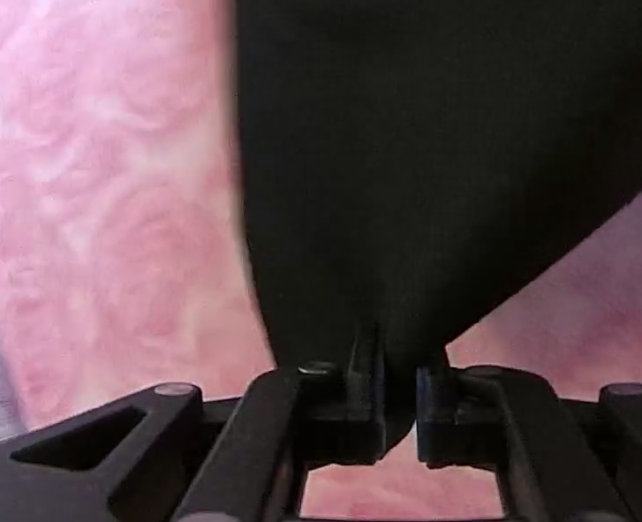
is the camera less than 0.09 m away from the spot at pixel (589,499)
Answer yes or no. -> yes
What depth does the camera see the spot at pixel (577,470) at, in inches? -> around 2.9 in
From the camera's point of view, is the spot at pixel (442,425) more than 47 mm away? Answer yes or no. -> yes
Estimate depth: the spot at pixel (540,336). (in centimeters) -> around 25.4 cm
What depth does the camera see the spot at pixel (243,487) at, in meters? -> around 0.075 m
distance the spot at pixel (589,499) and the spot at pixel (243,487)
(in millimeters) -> around 40 mm
